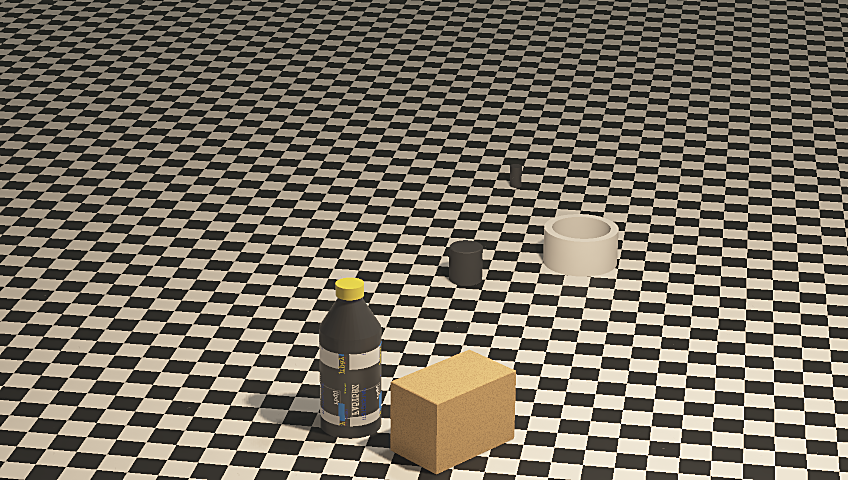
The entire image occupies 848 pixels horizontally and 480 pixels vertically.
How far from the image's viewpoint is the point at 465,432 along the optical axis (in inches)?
77.24

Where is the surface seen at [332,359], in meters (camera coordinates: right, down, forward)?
(-0.096, 0.125, 1.990)

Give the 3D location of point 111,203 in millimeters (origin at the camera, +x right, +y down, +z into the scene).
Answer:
(-437, -51, 2652)

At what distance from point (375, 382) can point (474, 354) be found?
0.11 meters

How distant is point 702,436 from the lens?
2.03 meters

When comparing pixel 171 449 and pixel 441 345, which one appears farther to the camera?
pixel 441 345

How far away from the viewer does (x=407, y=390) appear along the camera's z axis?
1.95 meters

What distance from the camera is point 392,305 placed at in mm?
2339

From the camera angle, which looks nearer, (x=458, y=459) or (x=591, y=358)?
(x=458, y=459)

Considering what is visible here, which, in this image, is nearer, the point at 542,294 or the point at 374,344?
the point at 374,344

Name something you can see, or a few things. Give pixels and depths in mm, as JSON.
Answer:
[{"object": "bottle", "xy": [350, 365], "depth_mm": 1987}]

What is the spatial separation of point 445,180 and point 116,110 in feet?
1.99

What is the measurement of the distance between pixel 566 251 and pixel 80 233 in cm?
65.7

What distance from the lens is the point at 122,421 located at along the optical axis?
205.2 centimetres

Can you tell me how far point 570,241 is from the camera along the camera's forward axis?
241.2 centimetres

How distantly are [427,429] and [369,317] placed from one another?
13.8cm

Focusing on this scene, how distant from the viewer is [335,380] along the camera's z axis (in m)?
2.00

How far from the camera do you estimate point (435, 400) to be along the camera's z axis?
75.80 inches
